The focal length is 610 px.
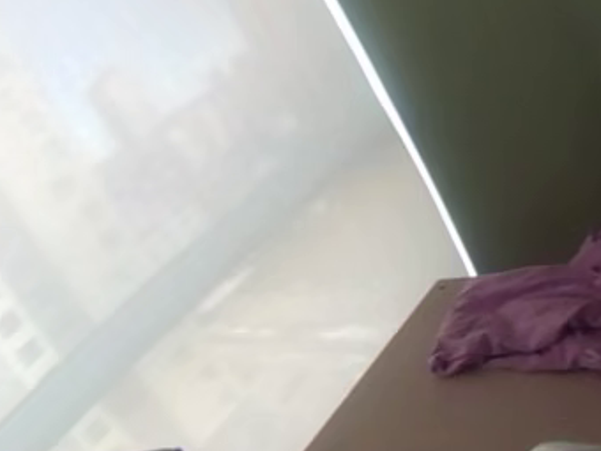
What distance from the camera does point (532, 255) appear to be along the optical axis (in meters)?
1.349

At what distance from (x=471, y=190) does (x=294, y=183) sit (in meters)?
0.450

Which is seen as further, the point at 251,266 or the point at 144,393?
the point at 251,266

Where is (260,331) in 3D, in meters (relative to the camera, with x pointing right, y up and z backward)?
(-0.059, -0.154, -0.881)

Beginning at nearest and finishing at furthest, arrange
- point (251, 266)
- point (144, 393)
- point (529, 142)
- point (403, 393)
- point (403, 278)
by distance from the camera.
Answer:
point (403, 393), point (144, 393), point (251, 266), point (403, 278), point (529, 142)

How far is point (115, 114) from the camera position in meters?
0.782

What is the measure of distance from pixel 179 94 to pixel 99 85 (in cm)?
12.0

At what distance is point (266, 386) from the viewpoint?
2.866 feet

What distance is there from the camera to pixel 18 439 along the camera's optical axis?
65.1 cm

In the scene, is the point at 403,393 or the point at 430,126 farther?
the point at 430,126

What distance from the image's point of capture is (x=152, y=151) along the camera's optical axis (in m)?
0.812

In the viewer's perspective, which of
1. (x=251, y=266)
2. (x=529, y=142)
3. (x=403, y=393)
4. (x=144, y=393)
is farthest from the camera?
(x=529, y=142)

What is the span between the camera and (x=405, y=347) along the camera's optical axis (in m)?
0.724

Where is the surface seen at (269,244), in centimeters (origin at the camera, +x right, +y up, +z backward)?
(-4.6, -2.8, -90.7)

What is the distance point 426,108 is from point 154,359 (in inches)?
27.99

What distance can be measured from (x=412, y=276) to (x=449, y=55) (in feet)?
1.620

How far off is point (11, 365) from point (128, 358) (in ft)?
0.515

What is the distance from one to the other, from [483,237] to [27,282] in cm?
89.8

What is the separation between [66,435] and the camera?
68.8 centimetres

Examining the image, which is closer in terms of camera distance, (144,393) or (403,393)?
(403,393)

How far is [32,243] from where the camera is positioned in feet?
2.290

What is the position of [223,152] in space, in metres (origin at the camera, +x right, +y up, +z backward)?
(-0.112, 0.106, -0.878)

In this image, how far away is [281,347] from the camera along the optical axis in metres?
0.898
